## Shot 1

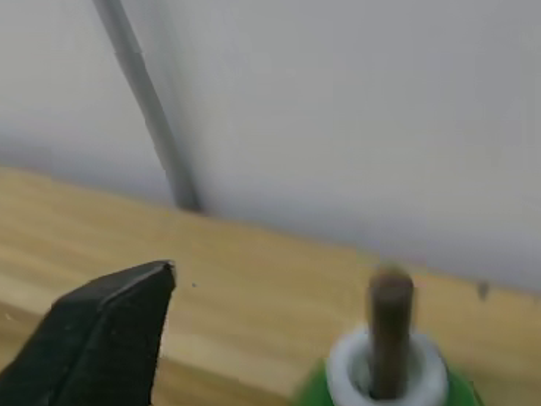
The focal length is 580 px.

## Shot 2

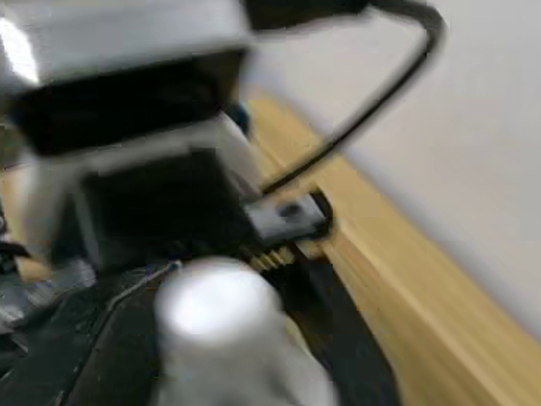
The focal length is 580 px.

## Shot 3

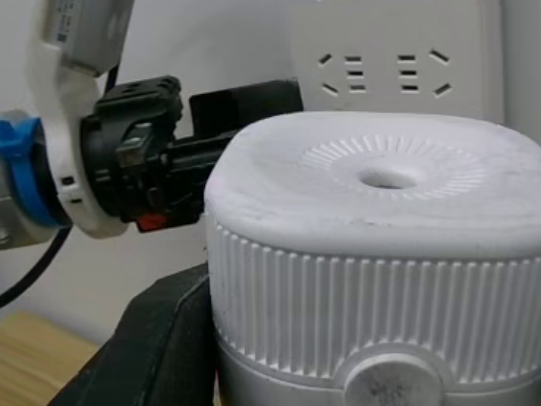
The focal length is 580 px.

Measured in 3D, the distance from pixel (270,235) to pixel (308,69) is twenty centimetres.
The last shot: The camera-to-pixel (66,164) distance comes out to twenty-three centimetres.
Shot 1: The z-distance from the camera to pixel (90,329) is seven centimetres.
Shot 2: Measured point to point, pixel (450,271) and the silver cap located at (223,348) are thirty-seven centimetres apart.
